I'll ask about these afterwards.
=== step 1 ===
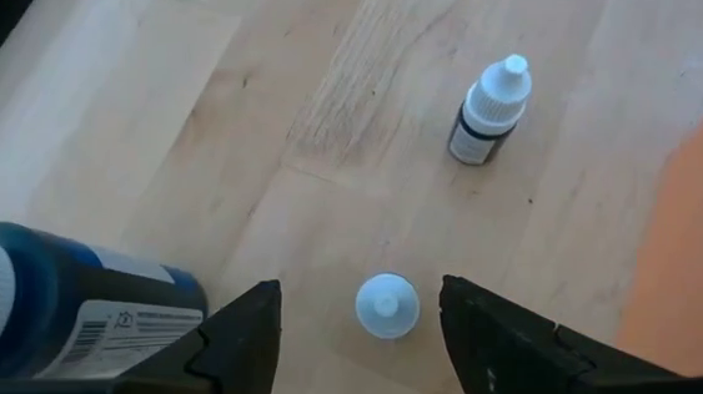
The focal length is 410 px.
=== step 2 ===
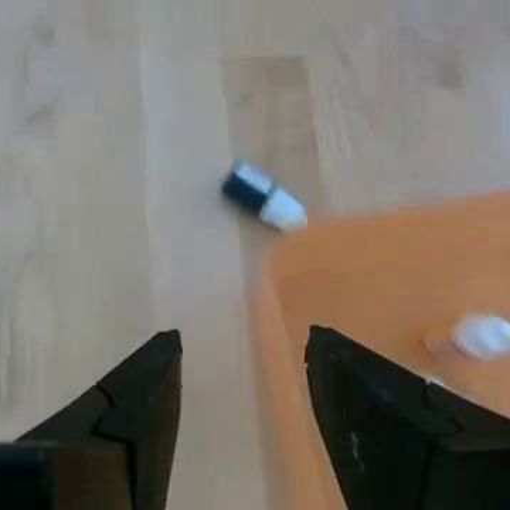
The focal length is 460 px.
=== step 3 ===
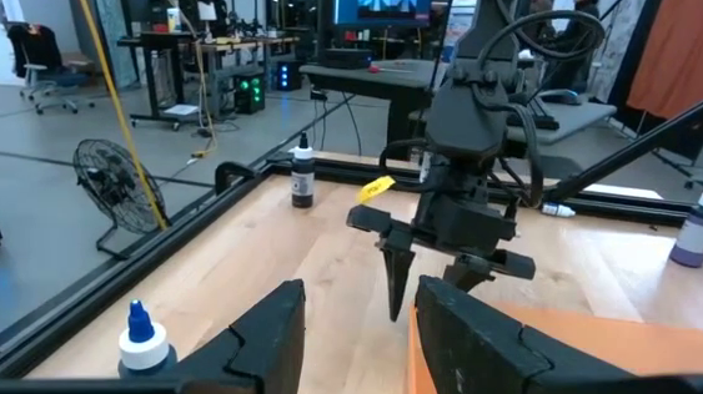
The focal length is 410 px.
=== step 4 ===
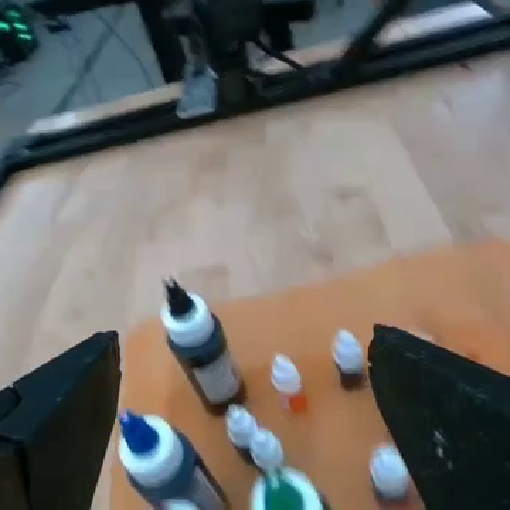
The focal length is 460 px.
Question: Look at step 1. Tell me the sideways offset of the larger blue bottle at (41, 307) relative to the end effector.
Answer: 64 mm to the left

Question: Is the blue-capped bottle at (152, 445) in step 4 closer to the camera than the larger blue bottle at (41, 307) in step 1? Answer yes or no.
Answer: No

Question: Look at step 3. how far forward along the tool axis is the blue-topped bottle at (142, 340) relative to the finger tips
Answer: 102 mm

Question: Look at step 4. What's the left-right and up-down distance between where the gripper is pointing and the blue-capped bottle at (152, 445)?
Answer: 31 mm to the left / 94 mm down

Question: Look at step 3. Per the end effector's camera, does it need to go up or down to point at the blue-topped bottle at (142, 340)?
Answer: Down

